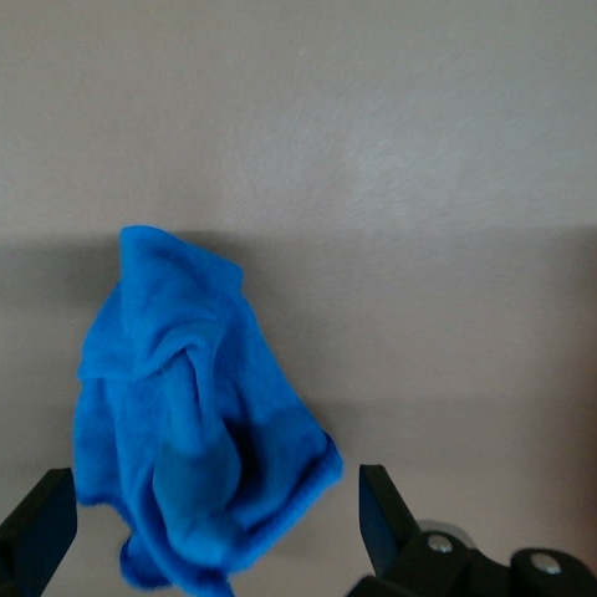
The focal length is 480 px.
Per the wrist feed, pointing the jaws at the cloth at (198, 440) needs a move up.
Compared with the fingertips, the cloth at (198, 440) sits off to the side by 6 millimeters to the left.
